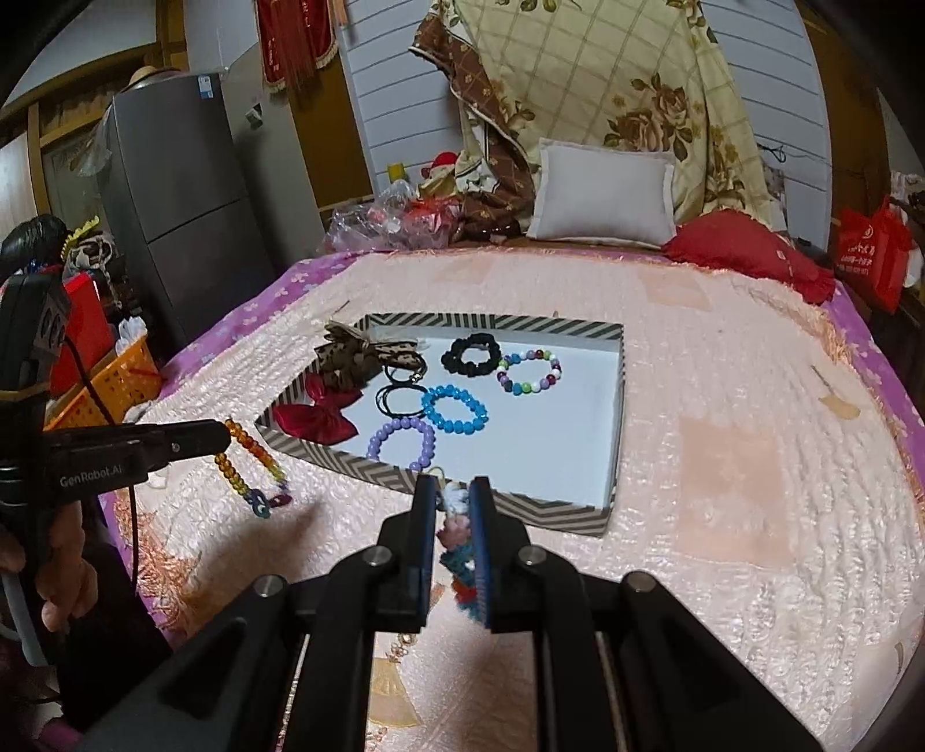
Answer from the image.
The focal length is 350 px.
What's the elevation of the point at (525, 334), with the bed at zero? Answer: 1.6 cm
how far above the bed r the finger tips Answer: 11.2 cm
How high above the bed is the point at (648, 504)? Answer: 0.0 cm
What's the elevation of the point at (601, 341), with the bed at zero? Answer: 1.6 cm
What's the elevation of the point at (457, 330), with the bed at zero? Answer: 1.5 cm
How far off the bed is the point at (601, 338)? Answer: 2.0 cm
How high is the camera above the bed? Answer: 22.0 cm
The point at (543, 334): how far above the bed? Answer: 1.8 cm
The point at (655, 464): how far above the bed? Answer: 0.0 cm
